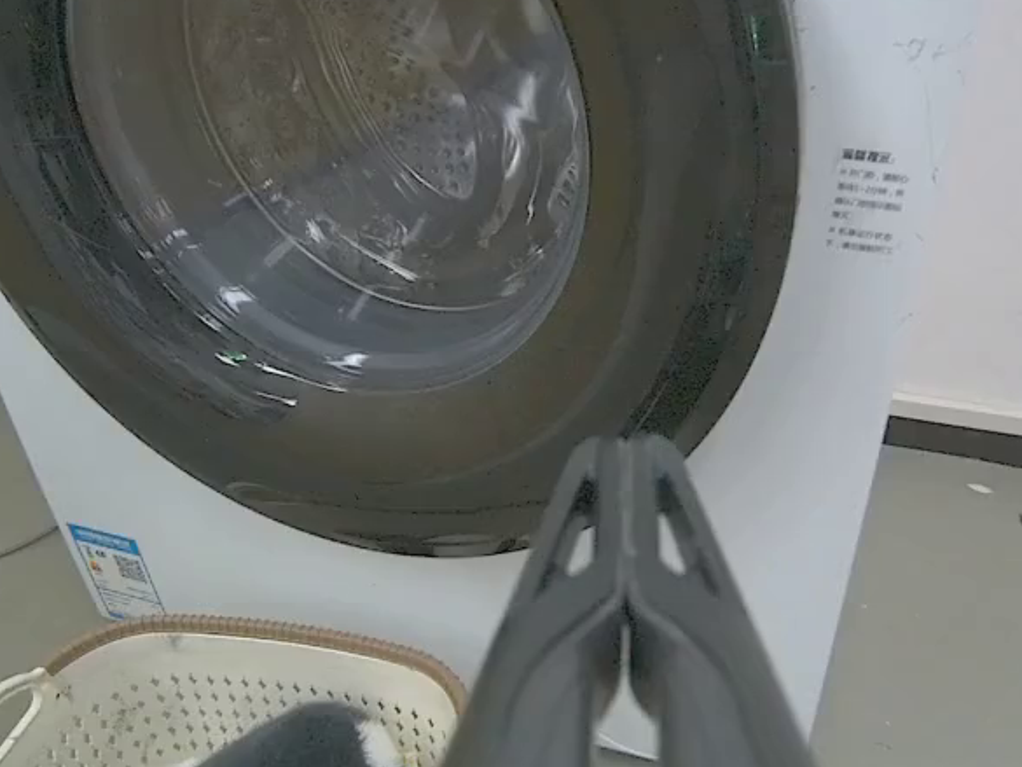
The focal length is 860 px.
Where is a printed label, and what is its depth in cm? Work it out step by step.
Position in the image: (872, 182)
Endpoints: (863, 253), (875, 151)
Span in pixels = √((875 - 863)² + (253 - 151)²) = 103 px
Real span ≈ 4.6 cm
Depth = focal length · real span / span in pixels = 860 · 4.6 / 103 = 38.4 cm
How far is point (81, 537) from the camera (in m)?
0.713
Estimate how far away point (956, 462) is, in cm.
106.0
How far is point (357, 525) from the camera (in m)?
0.538
